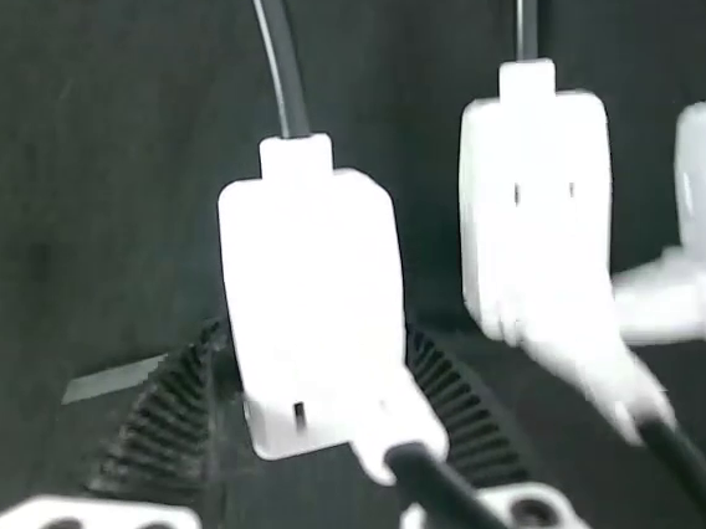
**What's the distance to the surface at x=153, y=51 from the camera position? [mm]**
128 mm

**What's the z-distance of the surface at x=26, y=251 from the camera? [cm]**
14.2 cm

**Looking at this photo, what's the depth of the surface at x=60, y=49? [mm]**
128 mm

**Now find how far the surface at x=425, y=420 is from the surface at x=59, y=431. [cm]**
11.3 cm

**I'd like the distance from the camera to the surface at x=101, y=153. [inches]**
5.3 in

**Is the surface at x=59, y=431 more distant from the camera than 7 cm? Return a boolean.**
true

